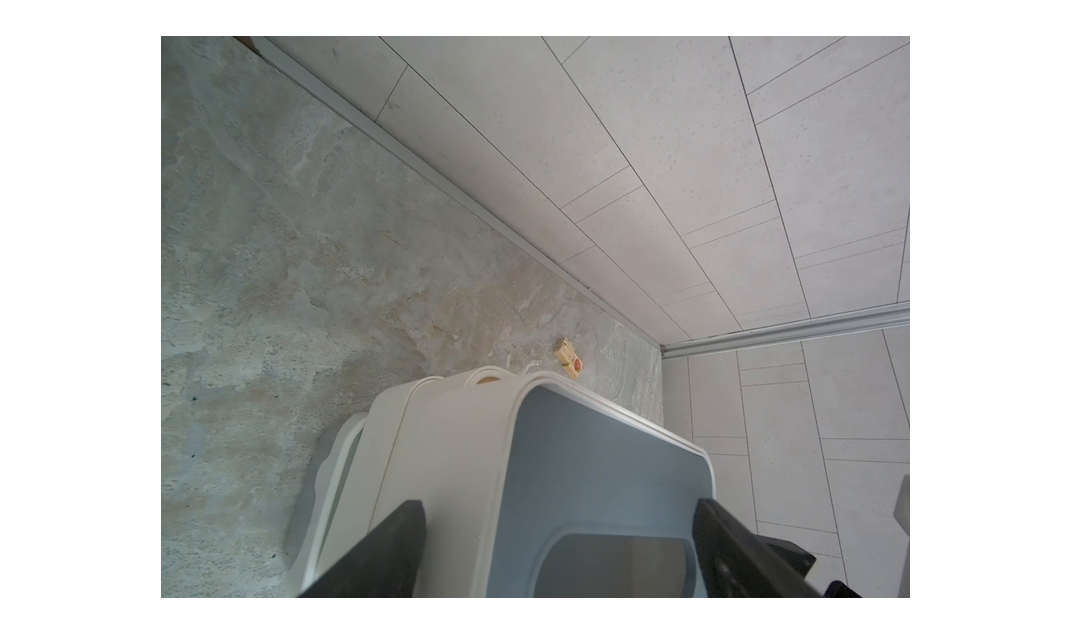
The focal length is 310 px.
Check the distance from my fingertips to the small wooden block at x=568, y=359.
About 16.5 in

